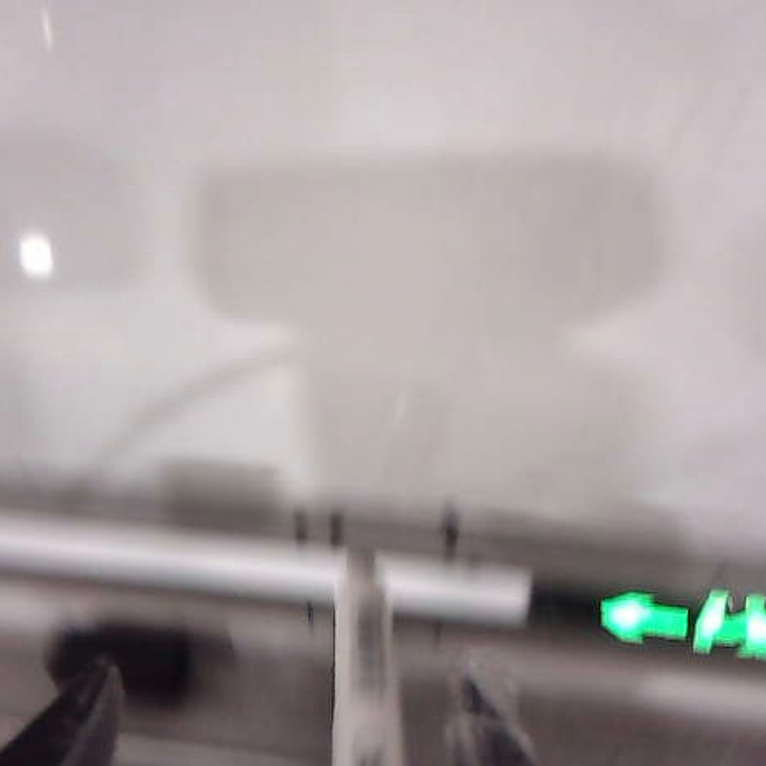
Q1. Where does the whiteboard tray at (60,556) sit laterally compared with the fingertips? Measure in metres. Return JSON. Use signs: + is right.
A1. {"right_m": -0.075}

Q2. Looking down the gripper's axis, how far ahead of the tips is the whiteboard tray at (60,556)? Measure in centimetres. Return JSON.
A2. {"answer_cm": 9.6}

